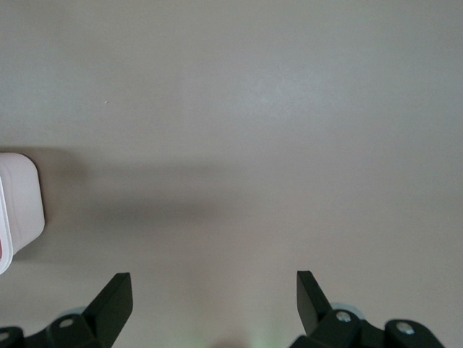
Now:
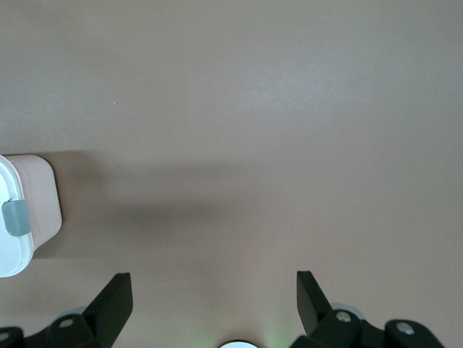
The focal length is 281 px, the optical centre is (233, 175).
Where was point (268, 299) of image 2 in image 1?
[258, 306]
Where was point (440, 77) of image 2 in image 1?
[435, 91]
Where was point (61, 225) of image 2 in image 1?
[44, 227]
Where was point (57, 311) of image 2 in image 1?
[35, 317]
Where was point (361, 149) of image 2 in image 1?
[356, 158]
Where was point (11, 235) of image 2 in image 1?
out of view
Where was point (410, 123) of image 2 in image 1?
[404, 134]
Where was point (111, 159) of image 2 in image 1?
[100, 159]
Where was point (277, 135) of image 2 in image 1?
[273, 141]
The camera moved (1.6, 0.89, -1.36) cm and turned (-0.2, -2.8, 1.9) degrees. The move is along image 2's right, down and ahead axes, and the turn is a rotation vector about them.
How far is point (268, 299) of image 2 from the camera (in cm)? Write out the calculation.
Same point in image 1: (258, 306)
Lens distortion: small
With the camera's turn undone = (258, 306) rotated by (0.2, 2.8, -1.9) degrees = (276, 304)
Shift in x = 276 - 268 = 8 px, too small to triangulate
Estimated depth: about 68.1 cm
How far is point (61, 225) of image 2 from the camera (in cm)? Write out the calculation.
Same point in image 1: (44, 227)
Lens distortion: small
With the camera's turn undone = (44, 227) rotated by (0.2, 2.8, -1.9) degrees = (65, 230)
Shift in y = 230 - 225 = 5 px, too small to triangulate
Estimated depth: about 66.4 cm
